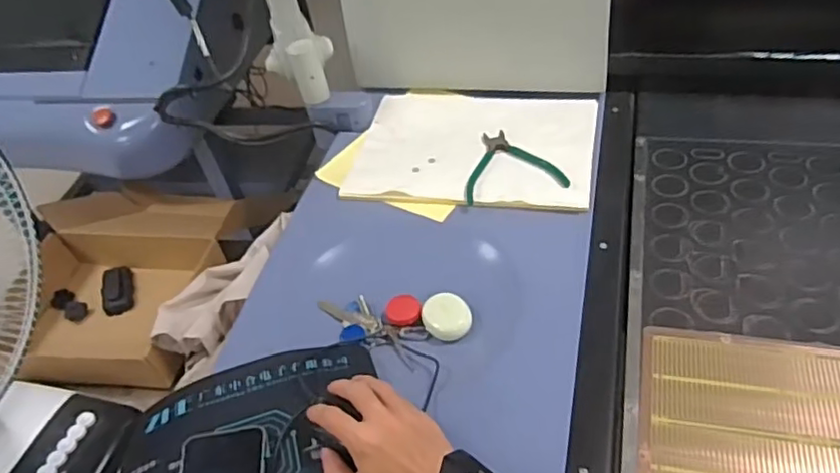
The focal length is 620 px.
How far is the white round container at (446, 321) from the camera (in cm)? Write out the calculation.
Opposite edges: (421, 318), (473, 318)
Physical span across the view ≈ 5.6 cm
Span in pixels = 473 − 421 = 52 px
Depth = focal length × physical span ÷ span in pixels = 620 × 5.6 ÷ 52 = 66.8 cm
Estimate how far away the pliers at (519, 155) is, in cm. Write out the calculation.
Opposite edges: (463, 196), (569, 177)
Physical span across the view ≈ 13.7 cm
Span in pixels = √((569 − 463)² + (196 − 177)²) = 108 px
Depth = focal length × physical span ÷ span in pixels = 620 × 13.7 ÷ 108 = 78.6 cm
